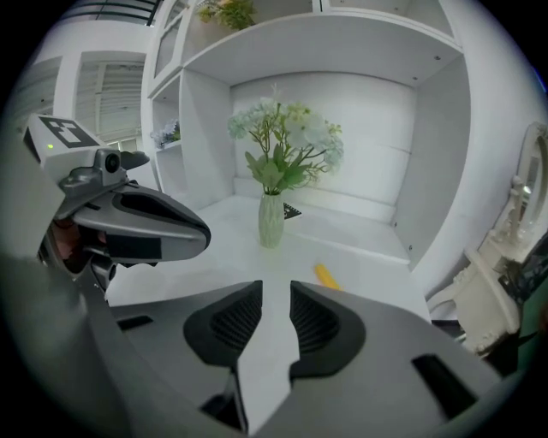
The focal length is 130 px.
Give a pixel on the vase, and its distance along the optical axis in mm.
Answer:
(271, 220), 247 mm

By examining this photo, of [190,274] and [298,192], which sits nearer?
[190,274]

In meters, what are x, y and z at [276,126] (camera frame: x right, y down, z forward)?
(-0.001, -0.123, 0.150)

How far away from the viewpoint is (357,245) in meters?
0.291

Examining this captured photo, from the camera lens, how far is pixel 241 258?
0.263 meters

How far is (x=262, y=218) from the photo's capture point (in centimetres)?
25.3

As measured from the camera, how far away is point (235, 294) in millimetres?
77

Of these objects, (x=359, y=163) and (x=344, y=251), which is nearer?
(x=344, y=251)

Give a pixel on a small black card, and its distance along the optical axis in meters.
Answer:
(293,212), 0.401 meters

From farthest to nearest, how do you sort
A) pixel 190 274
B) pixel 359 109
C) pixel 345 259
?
pixel 359 109 → pixel 345 259 → pixel 190 274

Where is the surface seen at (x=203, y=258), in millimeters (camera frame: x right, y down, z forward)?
(-160, 87, 254)

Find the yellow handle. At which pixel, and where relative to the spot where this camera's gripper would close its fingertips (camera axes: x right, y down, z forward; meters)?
(325,276), offset (0.096, 0.052, 0.109)

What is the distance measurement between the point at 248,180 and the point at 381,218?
1.807 ft

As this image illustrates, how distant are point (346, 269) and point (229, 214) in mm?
384

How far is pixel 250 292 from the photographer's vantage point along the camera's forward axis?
0.087 meters

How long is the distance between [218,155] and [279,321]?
0.565 m

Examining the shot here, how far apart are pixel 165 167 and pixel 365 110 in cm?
83.1

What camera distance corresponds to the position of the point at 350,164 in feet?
1.259

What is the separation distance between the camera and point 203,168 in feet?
1.386

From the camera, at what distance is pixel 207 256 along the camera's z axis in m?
0.261
